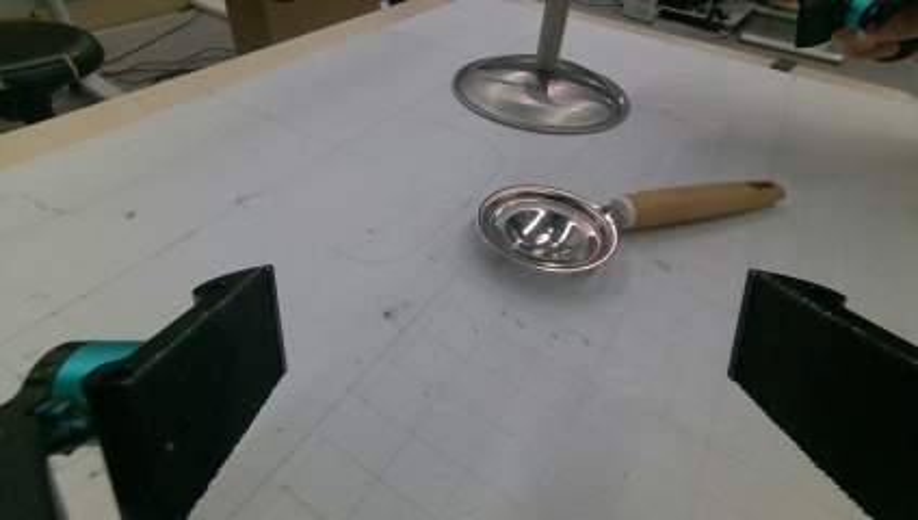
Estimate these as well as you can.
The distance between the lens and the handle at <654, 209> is 25.7 centimetres.
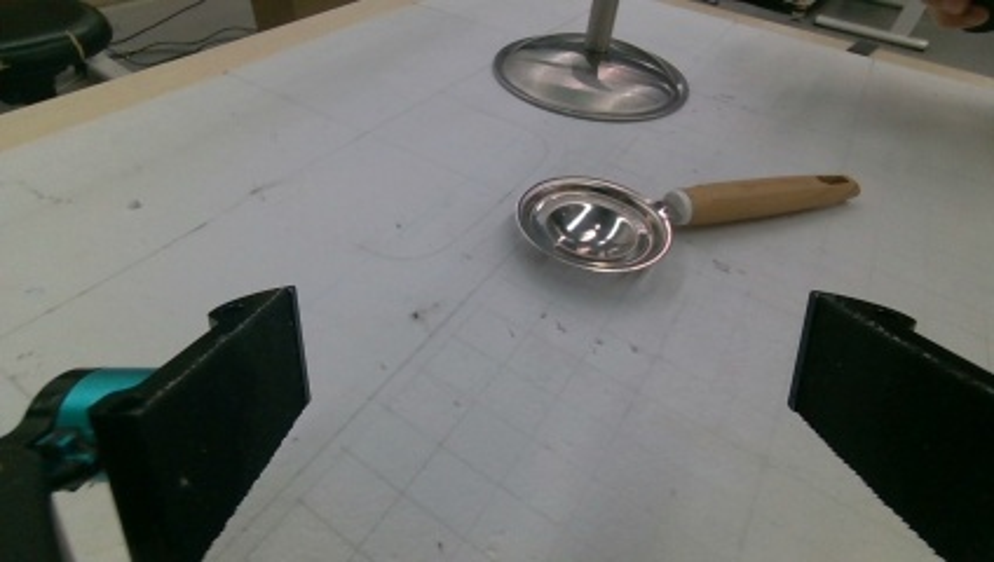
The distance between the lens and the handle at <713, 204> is 25.1 centimetres.
